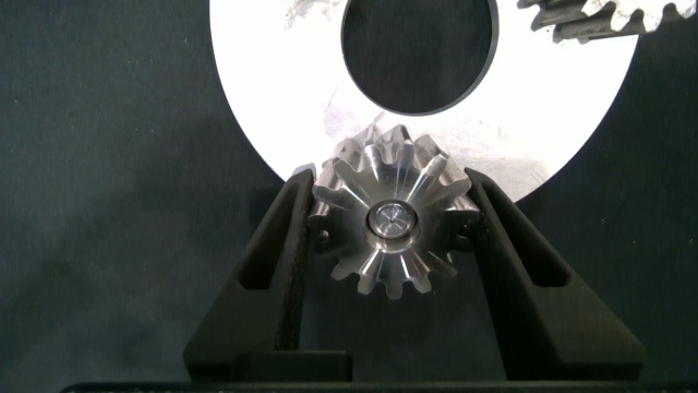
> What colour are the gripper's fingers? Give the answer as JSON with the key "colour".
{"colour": "black"}
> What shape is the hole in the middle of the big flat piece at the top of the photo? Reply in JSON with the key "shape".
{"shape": "round"}
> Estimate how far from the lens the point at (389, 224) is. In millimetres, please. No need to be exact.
102
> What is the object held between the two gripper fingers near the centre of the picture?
It is a shiny metal gear with teeth around its edge.
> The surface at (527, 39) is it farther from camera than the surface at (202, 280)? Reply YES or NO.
NO
